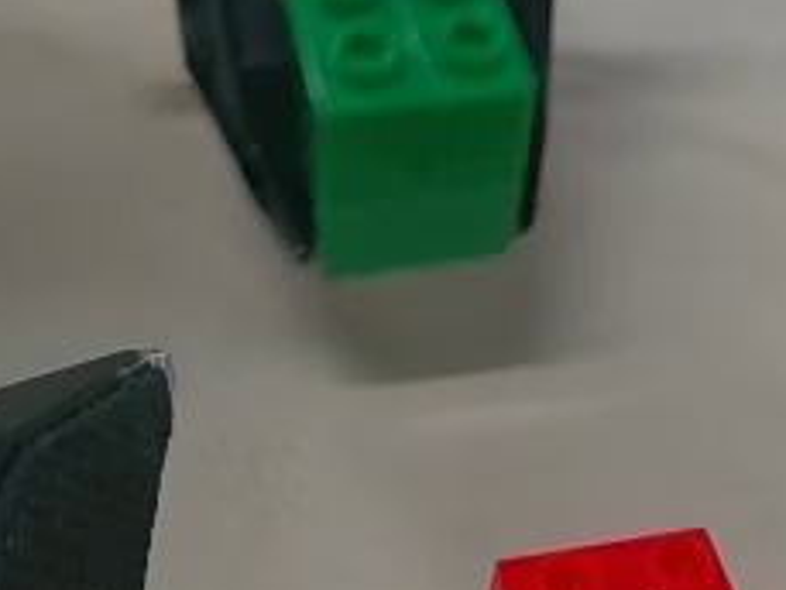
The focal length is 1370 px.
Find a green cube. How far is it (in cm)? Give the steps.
Pixel: (417, 73)
Endpoints: (311, 120), (536, 93)
Size in the image = sqrt((536 - 311)**2 + (120 - 93)**2) = 227 px
Actual size ~ 3.2 cm
Depth = focal length * actual size / size in the image = 1370 * 3.2 / 227 = 19.3 cm
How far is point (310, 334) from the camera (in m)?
0.244
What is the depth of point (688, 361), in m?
0.254
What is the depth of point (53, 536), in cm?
7.6
